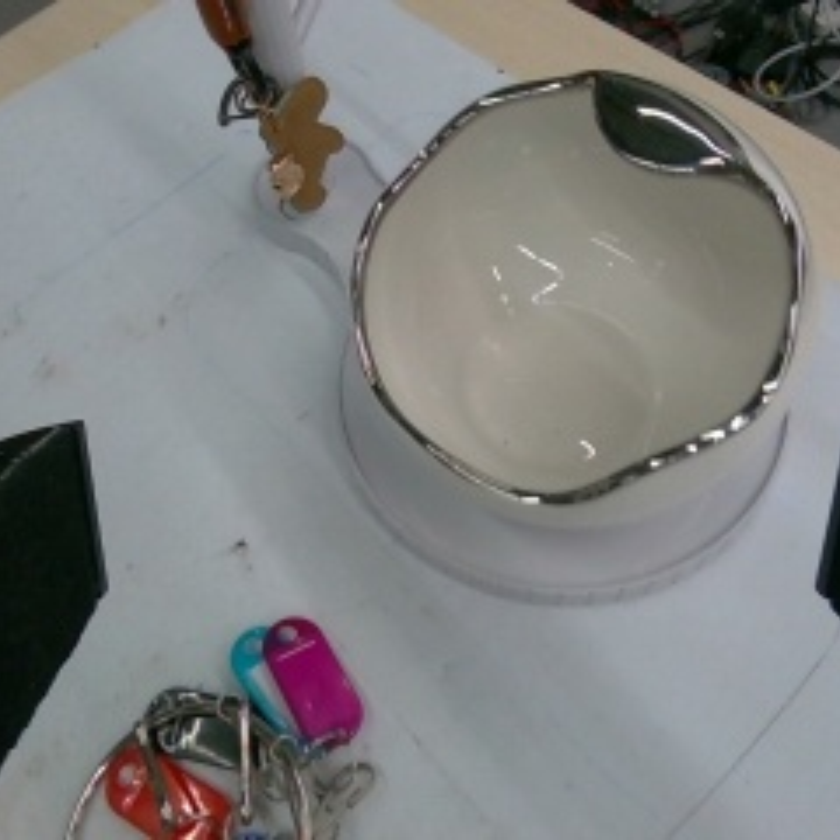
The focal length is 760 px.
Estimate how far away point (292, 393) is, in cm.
31.4
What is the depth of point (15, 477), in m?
0.075
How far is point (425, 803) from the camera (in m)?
0.241
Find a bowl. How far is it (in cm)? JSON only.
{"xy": [582, 267], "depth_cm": 26.9}
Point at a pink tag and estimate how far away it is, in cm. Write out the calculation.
Position in the image: (323, 701)
Endpoints: (282, 620), (341, 739)
Apparent span = √((341 - 282)² + (739 - 620)²) = 133 px
True span ≈ 4.5 cm
Depth = focal length × true span / apparent span = 760 × 4.5 / 133 = 25.7 cm
